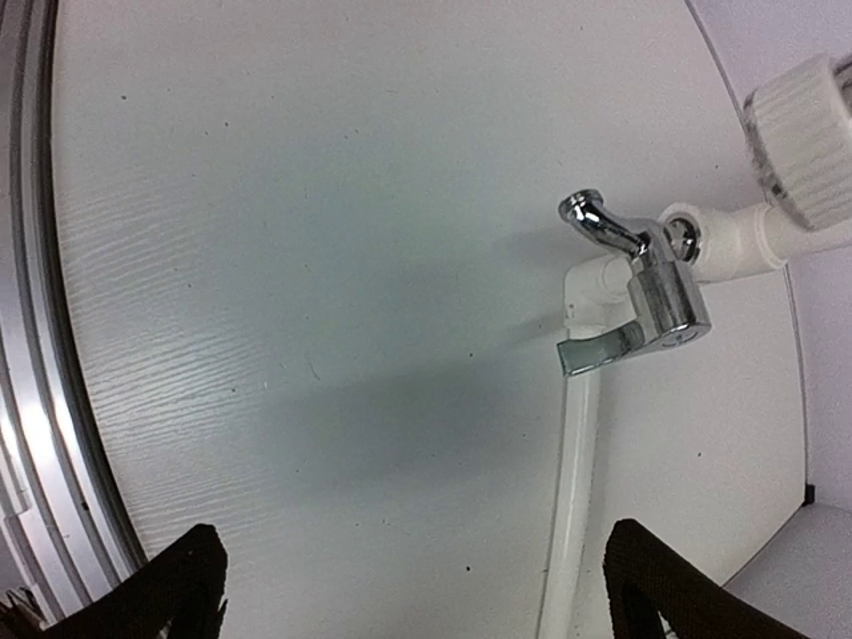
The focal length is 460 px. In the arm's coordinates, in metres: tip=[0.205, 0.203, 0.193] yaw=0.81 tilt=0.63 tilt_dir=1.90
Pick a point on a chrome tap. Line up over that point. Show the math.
Chrome tap: pixel (672, 318)
Going straight down, the gripper lands at: (323, 429)
Offset right in the picture ≈ 0.109 m
Offset up in the picture ≈ 0.055 m
Picture right, in the arm's axes = (cos(yaw), sin(yaw)) = (cos(0.81), sin(0.81)) = (0.689, 0.724)
Picture up, in the arm's axes = (-sin(yaw), cos(yaw)) = (-0.724, 0.689)
Move = offset right · picture right + offset up · picture up = 0.109 · (0.689, 0.724) + 0.055 · (-0.724, 0.689) = (0.035, 0.117) m
Goal = tip + move = (0.205, 0.203) + (0.035, 0.117) = (0.240, 0.320) m
Distance to move = √(0.035² + 0.117²) = 0.122 m
Lined up to begin with (within 0.02 m)? 0.122 ≥ 0.02, so no
